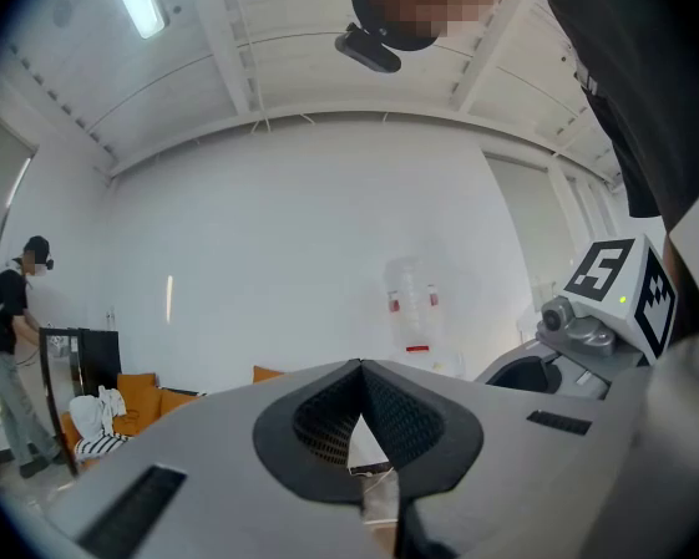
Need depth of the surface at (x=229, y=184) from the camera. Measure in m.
1.28
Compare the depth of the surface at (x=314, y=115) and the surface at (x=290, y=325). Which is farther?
surface at (x=314, y=115)
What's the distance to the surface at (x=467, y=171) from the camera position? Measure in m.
1.40
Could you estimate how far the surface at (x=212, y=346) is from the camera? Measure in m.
1.09
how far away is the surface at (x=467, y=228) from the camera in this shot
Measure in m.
1.30
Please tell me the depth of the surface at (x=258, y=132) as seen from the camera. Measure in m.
1.38
